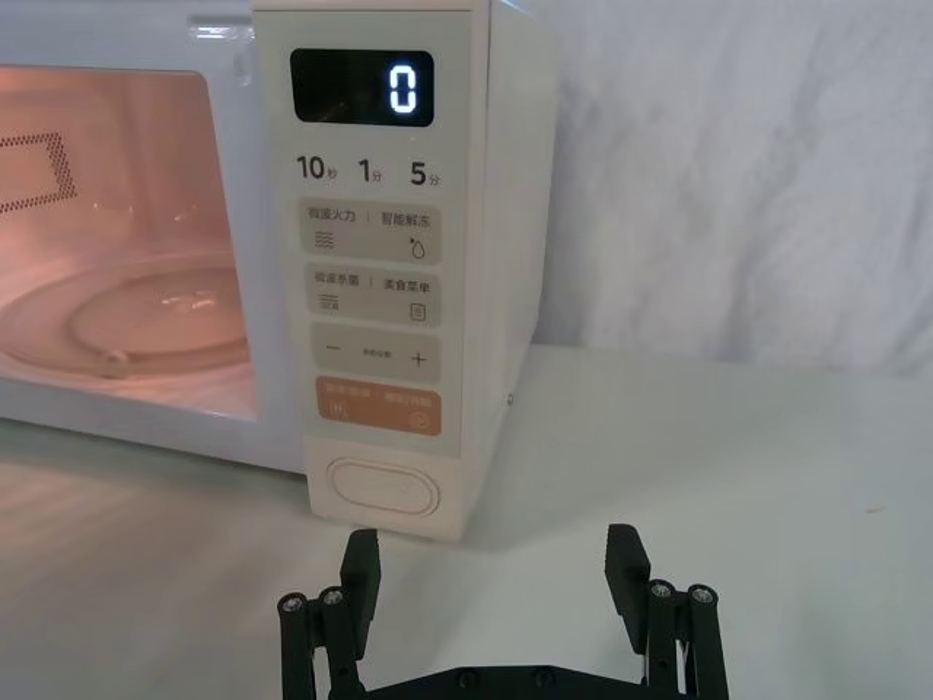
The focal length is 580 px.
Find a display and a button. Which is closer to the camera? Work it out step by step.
Display: at (384, 88), depth ≈ 19.7 cm
Button: at (371, 484), depth ≈ 27.8 cm
Depths: 19.7 < 27.8
Answer: display
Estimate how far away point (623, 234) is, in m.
0.543
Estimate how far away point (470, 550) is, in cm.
29.8
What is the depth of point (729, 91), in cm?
48.0
